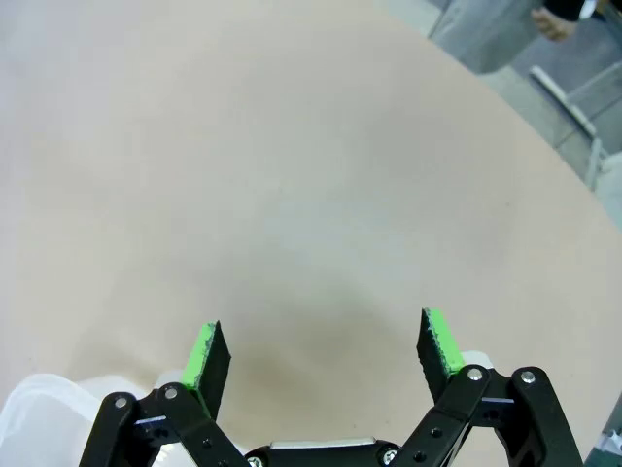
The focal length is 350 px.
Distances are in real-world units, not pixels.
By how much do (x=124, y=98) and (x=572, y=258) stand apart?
0.43 meters

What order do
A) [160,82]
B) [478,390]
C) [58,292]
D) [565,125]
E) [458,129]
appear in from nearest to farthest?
[478,390], [58,292], [160,82], [458,129], [565,125]

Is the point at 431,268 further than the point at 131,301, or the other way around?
the point at 431,268

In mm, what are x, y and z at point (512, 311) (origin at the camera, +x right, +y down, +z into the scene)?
(172, 60, 265)

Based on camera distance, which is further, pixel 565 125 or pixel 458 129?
pixel 565 125

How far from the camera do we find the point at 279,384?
0.769ft

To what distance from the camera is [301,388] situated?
0.24 m

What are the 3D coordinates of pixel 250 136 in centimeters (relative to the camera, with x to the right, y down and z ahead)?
(-4.5, -7.7, 25.0)

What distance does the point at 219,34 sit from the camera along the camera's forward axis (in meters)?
0.26

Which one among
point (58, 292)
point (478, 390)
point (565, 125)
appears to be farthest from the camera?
point (565, 125)

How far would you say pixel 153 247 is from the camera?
0.23 metres

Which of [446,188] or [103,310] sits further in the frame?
[446,188]

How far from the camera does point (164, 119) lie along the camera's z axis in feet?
0.80

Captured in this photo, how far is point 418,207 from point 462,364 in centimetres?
17.5

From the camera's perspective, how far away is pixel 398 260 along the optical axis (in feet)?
0.84

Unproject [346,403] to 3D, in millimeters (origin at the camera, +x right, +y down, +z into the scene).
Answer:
(26, 118, 239)

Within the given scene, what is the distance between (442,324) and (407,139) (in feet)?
0.60

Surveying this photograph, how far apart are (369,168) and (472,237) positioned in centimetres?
10.1

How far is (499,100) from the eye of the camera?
0.936ft

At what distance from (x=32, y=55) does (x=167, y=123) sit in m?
0.19

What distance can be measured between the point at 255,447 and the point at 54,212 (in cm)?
23.5

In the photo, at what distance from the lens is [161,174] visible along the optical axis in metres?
0.24

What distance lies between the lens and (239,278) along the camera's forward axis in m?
0.24
